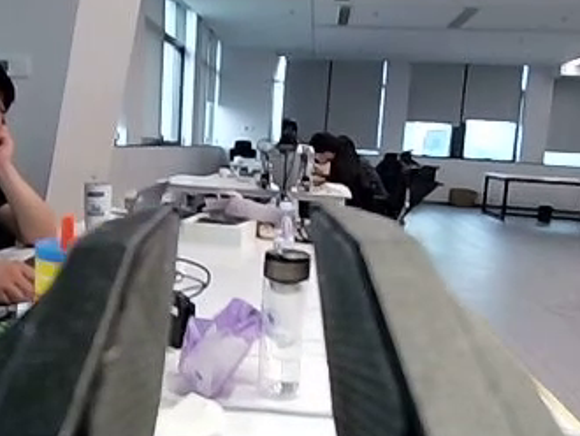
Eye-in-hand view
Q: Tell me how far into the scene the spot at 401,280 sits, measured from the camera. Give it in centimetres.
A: roughly 6.9 centimetres
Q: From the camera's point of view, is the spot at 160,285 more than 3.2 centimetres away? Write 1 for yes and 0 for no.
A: 1
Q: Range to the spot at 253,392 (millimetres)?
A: roughly 683 millimetres
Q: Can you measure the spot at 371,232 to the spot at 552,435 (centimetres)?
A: roughly 3.1 centimetres
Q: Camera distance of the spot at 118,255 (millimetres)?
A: roughly 69 millimetres
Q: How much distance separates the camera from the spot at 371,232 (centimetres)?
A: roughly 7.7 centimetres
